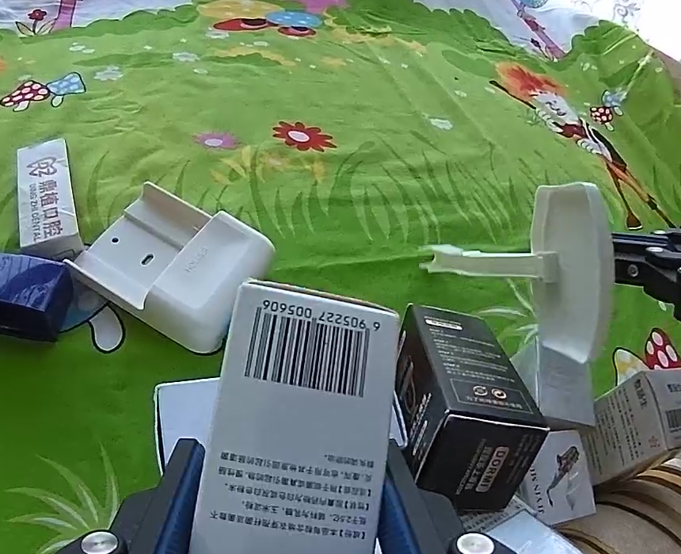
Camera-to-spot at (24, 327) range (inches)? about 6.9 inches
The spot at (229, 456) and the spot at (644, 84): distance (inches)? about 25.6 inches
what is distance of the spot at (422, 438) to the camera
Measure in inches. about 6.0 inches
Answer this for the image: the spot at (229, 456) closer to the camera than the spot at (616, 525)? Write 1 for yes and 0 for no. 1
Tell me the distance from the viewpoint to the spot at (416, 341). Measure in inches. about 7.3 inches
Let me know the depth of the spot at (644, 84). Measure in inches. about 19.8 inches
